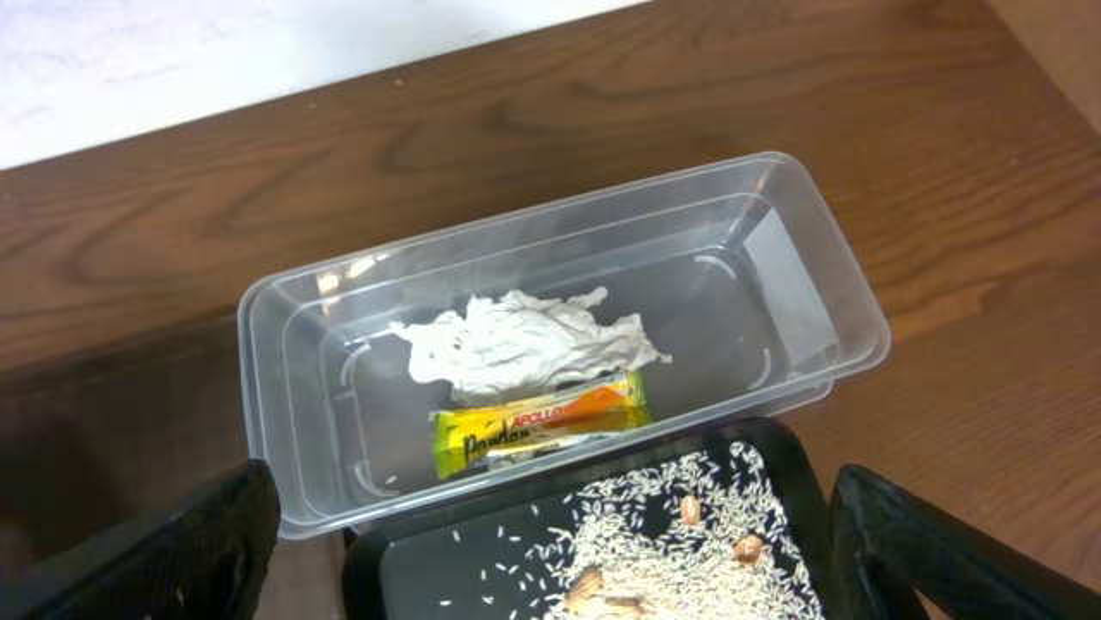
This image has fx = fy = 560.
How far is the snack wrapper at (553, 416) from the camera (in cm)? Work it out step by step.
Physical size ≈ 13.4 cm
Endpoints: (434, 446), (643, 394)
Size in the image = sqrt((643 - 434)^2 + (446 - 394)^2) = 215 px
Distance = focal length * physical size / size in the image = 560 * 13.4 / 215 = 34.9 cm
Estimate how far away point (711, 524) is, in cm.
34.8
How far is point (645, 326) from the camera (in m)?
0.389
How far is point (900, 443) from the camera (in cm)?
37.3
